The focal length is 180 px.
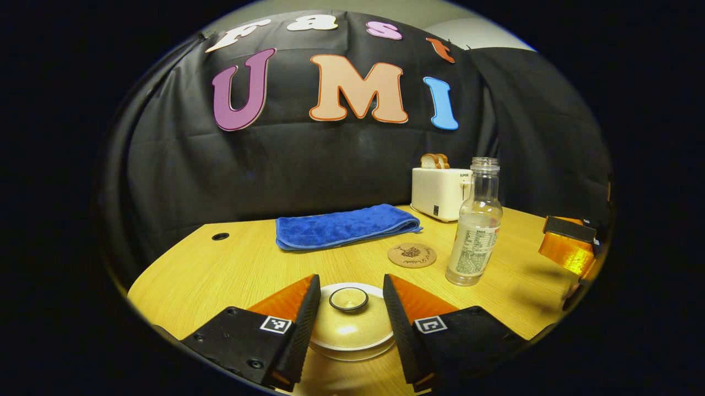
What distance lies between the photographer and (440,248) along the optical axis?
1.022ft

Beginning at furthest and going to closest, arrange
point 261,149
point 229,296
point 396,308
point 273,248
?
1. point 261,149
2. point 273,248
3. point 229,296
4. point 396,308

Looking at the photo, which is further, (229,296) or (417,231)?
(417,231)

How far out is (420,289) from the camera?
111 mm

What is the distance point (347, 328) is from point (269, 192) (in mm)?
507

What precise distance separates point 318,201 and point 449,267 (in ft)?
1.442

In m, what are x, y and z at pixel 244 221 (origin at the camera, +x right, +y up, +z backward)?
(-0.357, -0.075, -0.521)

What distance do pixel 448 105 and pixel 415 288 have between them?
76.1 cm

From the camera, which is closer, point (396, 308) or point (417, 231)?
point (396, 308)

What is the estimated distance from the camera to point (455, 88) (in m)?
0.530

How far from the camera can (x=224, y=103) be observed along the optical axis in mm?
369

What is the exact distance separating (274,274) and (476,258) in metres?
0.303

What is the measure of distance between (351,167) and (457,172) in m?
0.317

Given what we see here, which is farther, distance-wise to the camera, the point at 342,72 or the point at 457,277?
the point at 342,72

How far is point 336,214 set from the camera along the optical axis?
0.491m

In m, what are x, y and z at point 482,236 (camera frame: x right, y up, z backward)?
(0.162, -0.047, -0.169)

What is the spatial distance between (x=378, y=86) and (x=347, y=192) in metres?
0.430

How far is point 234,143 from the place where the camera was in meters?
0.432

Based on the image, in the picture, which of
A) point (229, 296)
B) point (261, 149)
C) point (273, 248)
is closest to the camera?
point (229, 296)

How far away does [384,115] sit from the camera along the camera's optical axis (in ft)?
1.648

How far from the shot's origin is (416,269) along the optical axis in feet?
0.830

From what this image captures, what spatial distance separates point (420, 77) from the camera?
1.604 feet

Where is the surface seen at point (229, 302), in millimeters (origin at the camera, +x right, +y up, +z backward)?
(-166, -157, -163)
